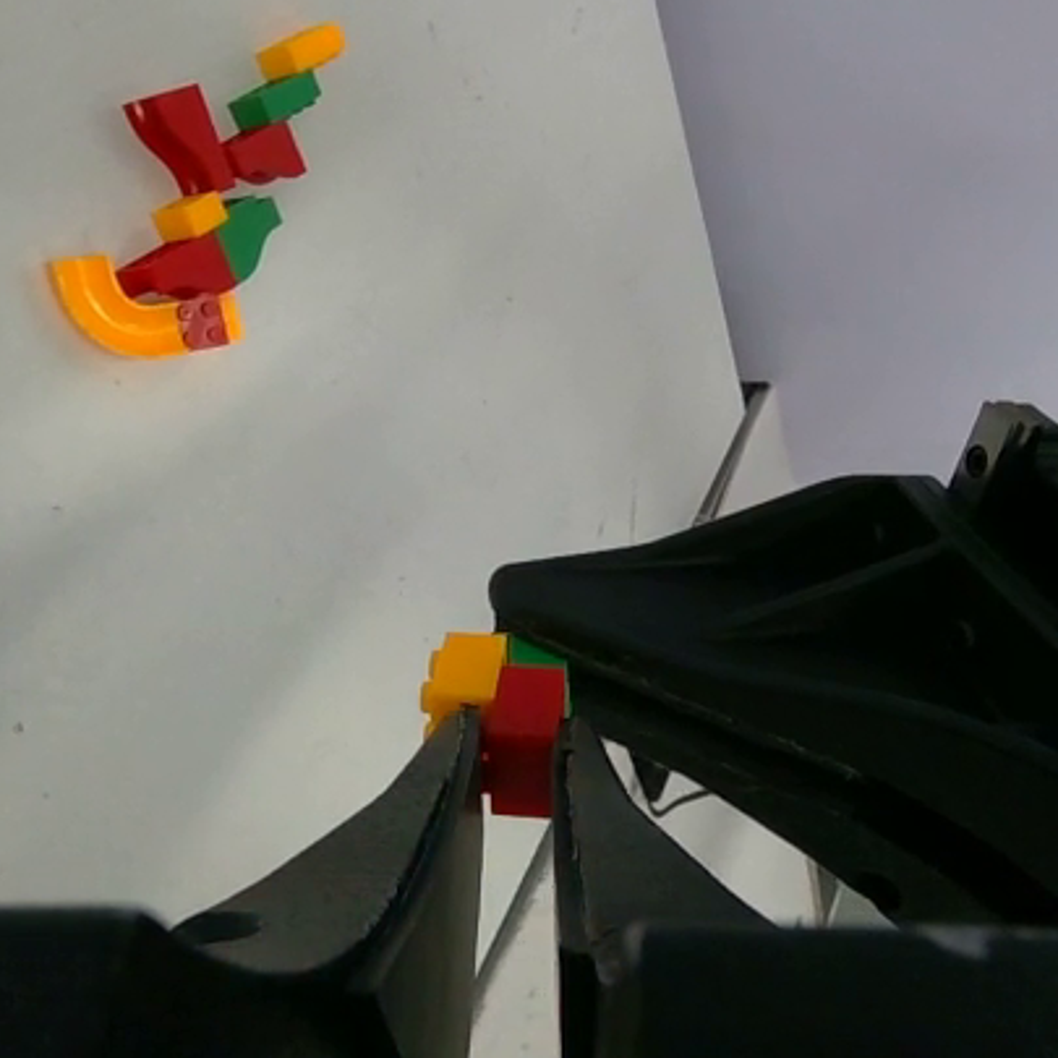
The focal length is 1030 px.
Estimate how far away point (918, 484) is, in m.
0.188
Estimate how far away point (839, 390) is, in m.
0.850
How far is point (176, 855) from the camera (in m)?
0.344
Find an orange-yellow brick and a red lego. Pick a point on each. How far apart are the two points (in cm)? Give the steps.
Orange-yellow brick: pixel (468, 664), depth: about 15.3 cm
Red lego: pixel (526, 711), depth: about 14.5 cm
Difference across the image: about 1.1 cm
Depth difference = 15.3 - 14.5 = 0.8 cm
Distance = sqrt(difference across the image^2 + depth difference^2) = sqrt(1.1^2 + 0.8^2) = 1.4 cm
